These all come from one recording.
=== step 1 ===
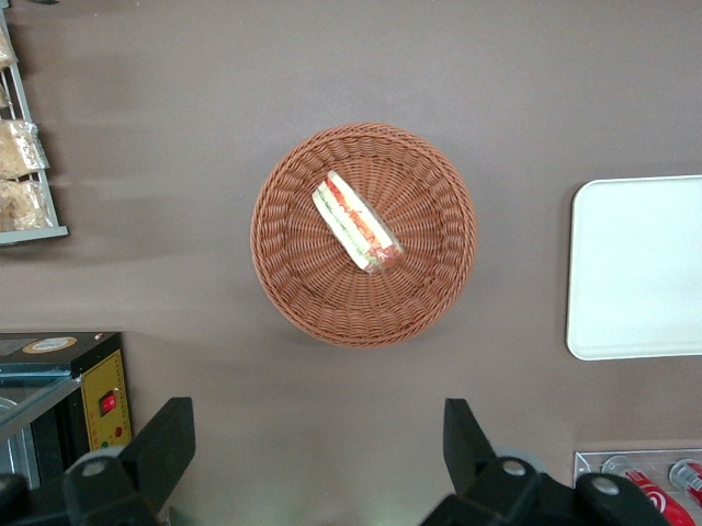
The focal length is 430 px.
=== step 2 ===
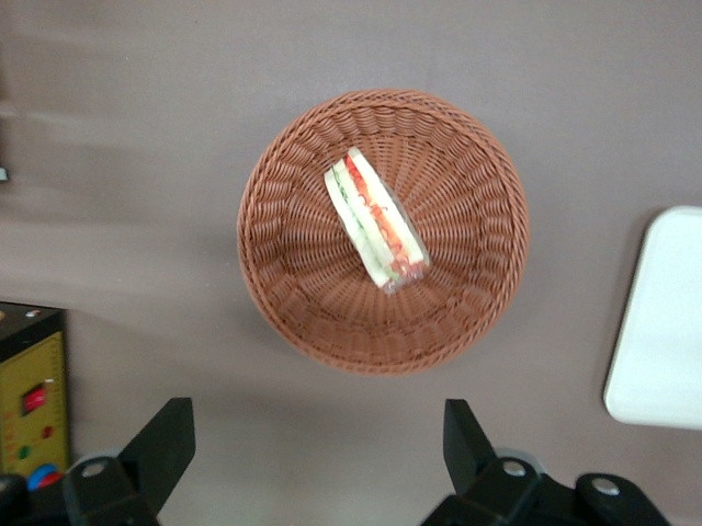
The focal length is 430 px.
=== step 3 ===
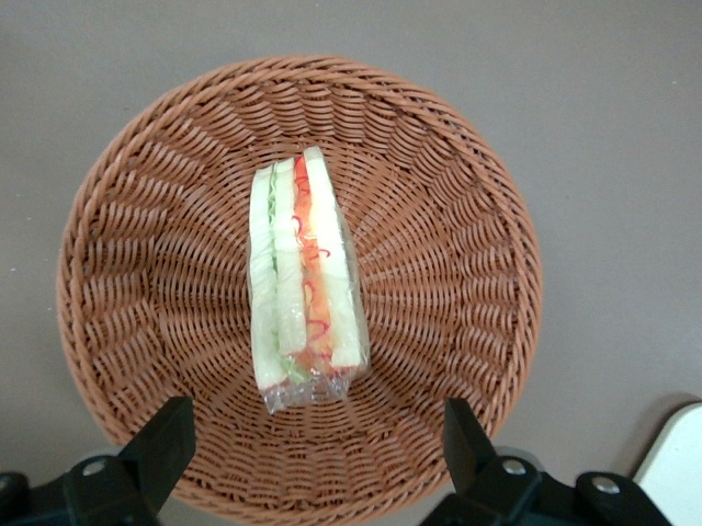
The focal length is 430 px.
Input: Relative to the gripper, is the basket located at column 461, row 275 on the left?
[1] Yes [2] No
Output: 2
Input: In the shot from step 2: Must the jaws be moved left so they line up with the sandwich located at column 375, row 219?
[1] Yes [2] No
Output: 2
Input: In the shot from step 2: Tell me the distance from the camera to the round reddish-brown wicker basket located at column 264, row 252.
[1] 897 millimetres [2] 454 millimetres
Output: 2
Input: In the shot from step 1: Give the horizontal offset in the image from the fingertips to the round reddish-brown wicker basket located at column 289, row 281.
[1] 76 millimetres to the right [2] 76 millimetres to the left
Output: 2
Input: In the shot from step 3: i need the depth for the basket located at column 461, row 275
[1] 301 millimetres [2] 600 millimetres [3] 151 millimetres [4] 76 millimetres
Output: 1
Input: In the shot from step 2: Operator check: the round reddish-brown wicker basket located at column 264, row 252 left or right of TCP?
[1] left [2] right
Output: 1
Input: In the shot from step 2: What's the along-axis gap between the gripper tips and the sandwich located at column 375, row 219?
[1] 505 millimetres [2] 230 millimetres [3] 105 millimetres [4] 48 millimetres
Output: 2
